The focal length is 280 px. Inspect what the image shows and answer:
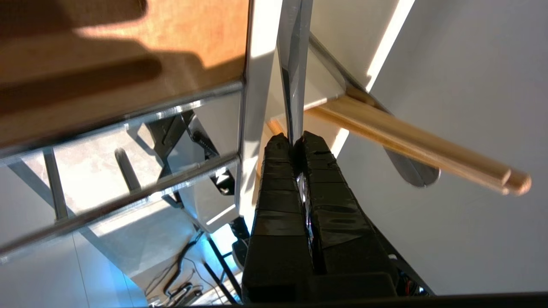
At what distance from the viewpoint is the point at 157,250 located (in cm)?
127.3

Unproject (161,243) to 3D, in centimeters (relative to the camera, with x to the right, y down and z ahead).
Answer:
(-50.7, 38.6, 124.7)

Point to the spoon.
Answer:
(293, 63)

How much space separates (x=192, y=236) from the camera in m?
1.360

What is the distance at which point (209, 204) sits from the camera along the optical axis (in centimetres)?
80.5

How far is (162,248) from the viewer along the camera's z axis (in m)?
1.280

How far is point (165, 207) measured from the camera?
109.8 centimetres

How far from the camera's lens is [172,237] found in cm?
126.4

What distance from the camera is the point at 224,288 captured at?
5.713ft

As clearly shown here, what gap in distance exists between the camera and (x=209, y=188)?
751mm
